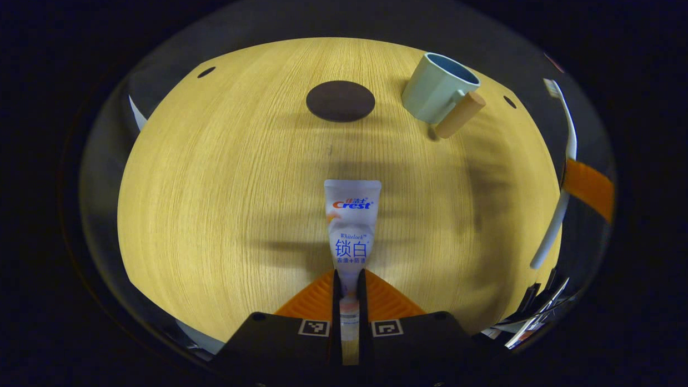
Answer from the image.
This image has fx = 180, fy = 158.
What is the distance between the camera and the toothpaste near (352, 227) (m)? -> around 0.131 metres
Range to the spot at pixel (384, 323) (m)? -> around 0.062 metres
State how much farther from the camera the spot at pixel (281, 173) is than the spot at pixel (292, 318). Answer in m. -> around 0.122 metres
